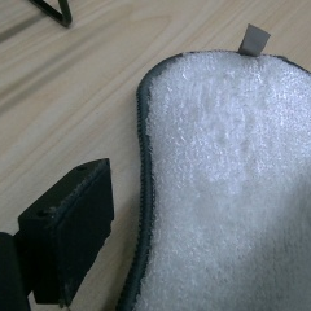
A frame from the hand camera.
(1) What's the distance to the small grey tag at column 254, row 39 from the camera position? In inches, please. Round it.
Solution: 5 inches
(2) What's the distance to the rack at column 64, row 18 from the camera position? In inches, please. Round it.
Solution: 6 inches
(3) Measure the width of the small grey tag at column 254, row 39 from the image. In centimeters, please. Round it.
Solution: 1 centimeter
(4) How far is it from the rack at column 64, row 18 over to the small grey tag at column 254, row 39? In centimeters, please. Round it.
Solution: 10 centimeters
